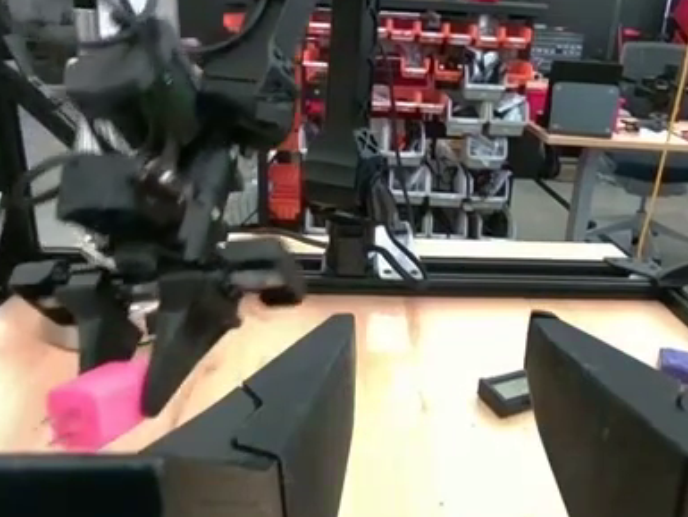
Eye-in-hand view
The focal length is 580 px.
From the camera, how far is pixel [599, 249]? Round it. 76 cm
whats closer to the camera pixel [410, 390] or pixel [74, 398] Pixel [74, 398]
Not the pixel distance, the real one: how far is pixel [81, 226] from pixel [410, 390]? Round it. 28 cm
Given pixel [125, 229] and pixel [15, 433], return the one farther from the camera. Pixel [15, 433]
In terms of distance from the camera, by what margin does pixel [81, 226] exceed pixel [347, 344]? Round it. 24 cm
